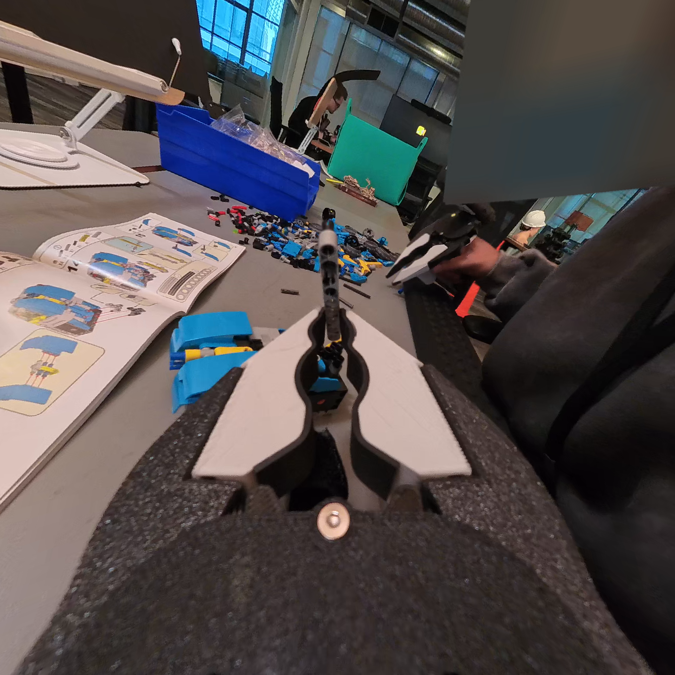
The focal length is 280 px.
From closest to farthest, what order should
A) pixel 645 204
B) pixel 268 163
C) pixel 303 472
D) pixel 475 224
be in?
pixel 303 472 < pixel 645 204 < pixel 475 224 < pixel 268 163

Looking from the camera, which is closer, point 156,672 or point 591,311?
point 156,672

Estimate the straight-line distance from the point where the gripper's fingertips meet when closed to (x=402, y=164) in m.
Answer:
1.479

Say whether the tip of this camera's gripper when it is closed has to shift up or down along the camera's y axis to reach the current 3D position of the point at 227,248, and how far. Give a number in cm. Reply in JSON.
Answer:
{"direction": "up", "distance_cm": 10.8}

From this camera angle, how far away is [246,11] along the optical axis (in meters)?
4.920

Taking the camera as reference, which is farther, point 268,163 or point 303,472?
point 268,163

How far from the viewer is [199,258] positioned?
337mm

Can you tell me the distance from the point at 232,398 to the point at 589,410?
0.283 meters

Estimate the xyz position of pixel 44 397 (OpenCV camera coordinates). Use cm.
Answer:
(-16.3, 3.3, 15.8)

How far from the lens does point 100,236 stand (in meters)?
0.280

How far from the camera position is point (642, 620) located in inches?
6.47

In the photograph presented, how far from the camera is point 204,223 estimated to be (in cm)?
42.7

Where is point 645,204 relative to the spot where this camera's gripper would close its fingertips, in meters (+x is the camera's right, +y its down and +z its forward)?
(0.288, -0.110, 0.112)

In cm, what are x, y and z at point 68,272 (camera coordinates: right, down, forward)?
(-21.4, -5.1, 22.5)

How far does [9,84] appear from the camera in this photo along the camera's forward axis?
1571 millimetres

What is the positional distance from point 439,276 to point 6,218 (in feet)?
1.825

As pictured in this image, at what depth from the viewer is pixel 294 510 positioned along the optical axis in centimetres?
16.9

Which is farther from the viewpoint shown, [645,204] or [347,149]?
[347,149]

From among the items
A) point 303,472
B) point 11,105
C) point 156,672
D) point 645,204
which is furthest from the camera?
point 11,105

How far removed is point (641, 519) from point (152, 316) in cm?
36.4

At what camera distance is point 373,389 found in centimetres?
8.6

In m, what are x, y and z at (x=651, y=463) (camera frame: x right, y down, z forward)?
(0.204, 0.081, 0.183)

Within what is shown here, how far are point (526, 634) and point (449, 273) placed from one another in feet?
1.694

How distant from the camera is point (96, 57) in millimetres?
316

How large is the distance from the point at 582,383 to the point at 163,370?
0.341m

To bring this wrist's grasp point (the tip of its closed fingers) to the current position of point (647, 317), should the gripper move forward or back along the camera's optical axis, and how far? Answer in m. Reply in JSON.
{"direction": "forward", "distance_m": 0.064}

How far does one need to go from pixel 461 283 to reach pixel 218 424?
0.524 metres
